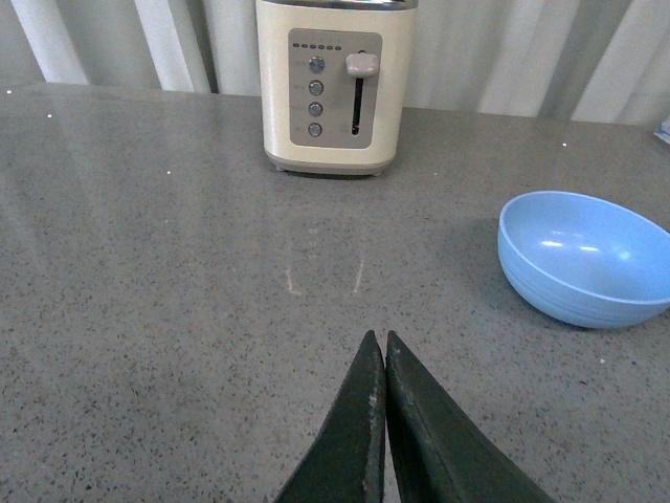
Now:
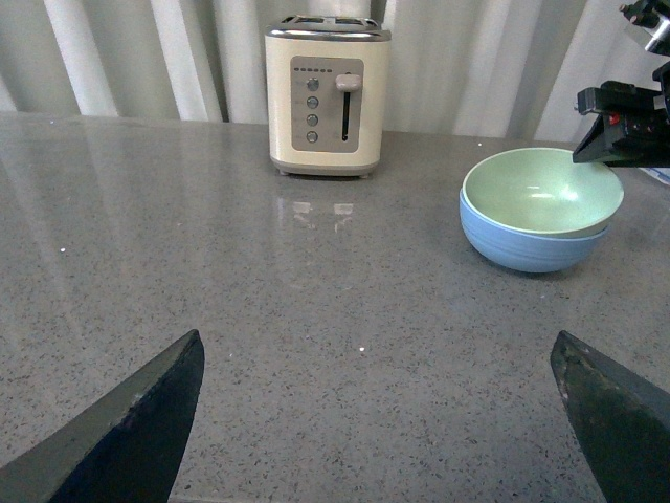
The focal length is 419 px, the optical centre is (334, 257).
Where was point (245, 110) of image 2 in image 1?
[236, 79]
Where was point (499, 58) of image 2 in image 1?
[540, 22]
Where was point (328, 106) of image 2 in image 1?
[335, 92]
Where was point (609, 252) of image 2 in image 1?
out of view
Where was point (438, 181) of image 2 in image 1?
[463, 181]
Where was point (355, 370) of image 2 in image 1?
hidden
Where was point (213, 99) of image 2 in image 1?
[198, 66]
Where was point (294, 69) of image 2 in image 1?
[293, 45]
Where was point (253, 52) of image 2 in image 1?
[245, 11]
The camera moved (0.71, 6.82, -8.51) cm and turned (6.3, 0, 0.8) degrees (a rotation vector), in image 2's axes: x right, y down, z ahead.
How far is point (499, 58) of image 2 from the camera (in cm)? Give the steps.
Match in image 1: (540, 22)
Lens distortion: small
With the camera's turn undone = (540, 22) rotated by (-6.3, 0, -0.8) degrees = (526, 77)
Parallax in x = 526 − 499 = 27 px
Pixels from centre = 526 − 334 = 192 px
Depth = (focal length × move right − pixels from centre × move ahead) / parallax = (419 × 0.71 − 192 × (-8.51)) / 27 = (297.49 − (-1633.92)) / 27 = 1931.41 / 27 = 71.5 cm
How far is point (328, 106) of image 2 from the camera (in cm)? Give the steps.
Match in image 1: (335, 92)
Lens distortion: small
With the camera's turn undone = (335, 92) rotated by (-6.3, 0, -0.8) degrees = (333, 143)
Parallax in y = 143 − 106 = 37 px
Pixels from centre = 143 − 257 = -114 px
Depth = (focal length × move down − pixels from centre × move ahead) / parallax = (419 × 6.82 − (-114) × (-8.51)) / 37 = (2857.58 − 970.14) / 37 = 1887.44 / 37 = 51.0 cm
